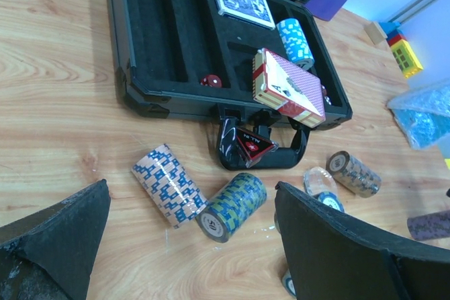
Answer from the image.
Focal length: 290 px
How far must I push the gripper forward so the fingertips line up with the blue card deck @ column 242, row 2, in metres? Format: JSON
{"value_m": 0.307}
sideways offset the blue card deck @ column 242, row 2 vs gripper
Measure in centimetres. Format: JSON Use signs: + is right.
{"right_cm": 6.2}
